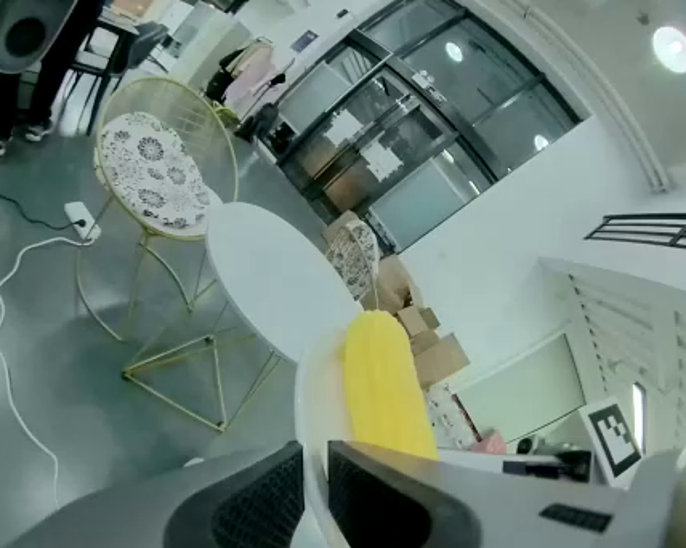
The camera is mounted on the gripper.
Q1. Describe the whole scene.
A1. A tilted wide-angle view shows an indoor room with a grey floor, white walls and dark-framed glass doors. Wire chairs with patterned cushions stand near a round white table, and cardboard boxes are piled by the wall. In the foreground, a gripper is close to a yellow corn-shaped object and a white item.

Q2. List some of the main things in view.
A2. Chairs, round table, cardboard boxes, toy corn

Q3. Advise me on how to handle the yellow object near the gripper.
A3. Hold it gently but securely

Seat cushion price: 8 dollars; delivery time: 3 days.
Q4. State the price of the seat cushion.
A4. The seat cushion costs 8 dollars.

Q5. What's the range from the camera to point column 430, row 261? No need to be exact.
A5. 3.6 m or so.

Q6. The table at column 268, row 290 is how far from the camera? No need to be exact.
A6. I'd say 0.4 m.

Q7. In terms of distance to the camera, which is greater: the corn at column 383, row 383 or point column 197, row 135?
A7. point column 197, row 135

